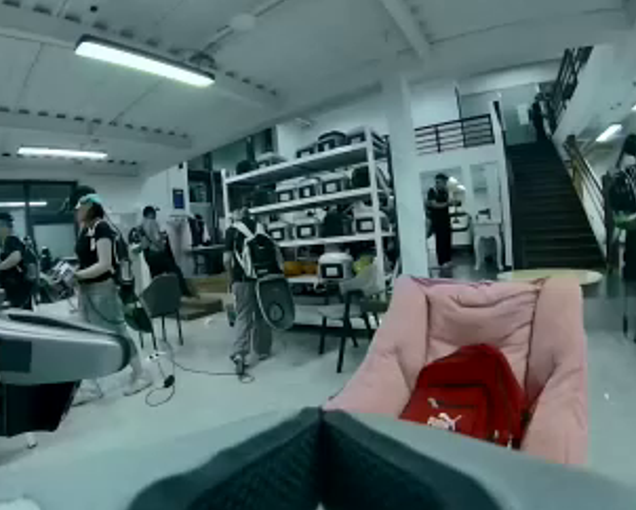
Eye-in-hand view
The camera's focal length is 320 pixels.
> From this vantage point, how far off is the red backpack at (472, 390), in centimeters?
80.8 cm or so.
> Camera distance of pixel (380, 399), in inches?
Approximately 34.8 in.
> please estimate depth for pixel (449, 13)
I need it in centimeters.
Pixel (449, 13) sits about 238.4 cm away.
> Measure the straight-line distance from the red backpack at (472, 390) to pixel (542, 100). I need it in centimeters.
About 659.9 cm apart.
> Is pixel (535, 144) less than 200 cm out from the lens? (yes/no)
No.
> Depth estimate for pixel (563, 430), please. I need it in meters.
Its depth is about 0.551 m.
